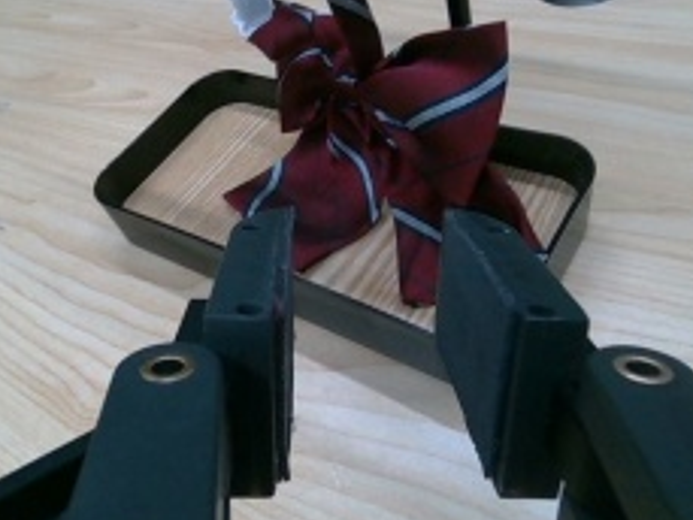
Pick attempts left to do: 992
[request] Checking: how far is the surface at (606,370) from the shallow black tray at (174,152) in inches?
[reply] approximately 11.4 inches
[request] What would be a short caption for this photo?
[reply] Gripper reaching for a striped bow
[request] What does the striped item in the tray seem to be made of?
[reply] It seems to be made of fabric.
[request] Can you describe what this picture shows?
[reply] Two dark gripper jaws point toward a dark red striped fabric bow in a shallow black-rimmed tray on a pale wood-grain surface.
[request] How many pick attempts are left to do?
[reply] There are 992 pick attempts left to do.
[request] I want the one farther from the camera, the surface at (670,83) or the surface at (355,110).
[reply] the surface at (670,83)
